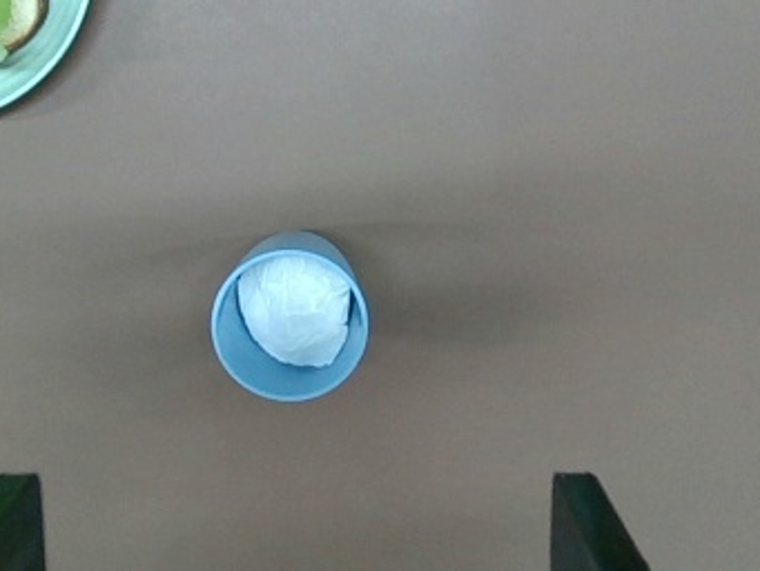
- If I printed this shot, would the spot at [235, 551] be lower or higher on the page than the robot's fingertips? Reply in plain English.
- In the shot, the spot at [235, 551] appears lower than the robot's fingertips.
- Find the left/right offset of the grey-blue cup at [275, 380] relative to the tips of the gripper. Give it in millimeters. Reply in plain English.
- The TCP must translate sideways to align with the grey-blue cup at [275, 380], by 32 millimeters to the left.
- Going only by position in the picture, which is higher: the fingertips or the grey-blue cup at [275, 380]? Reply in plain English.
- The grey-blue cup at [275, 380] is higher in the picture.
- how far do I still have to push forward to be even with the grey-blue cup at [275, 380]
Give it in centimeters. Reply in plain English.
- Looking down the gripper's axis, the fingertips are behind the grey-blue cup at [275, 380] by 29.0 centimeters.
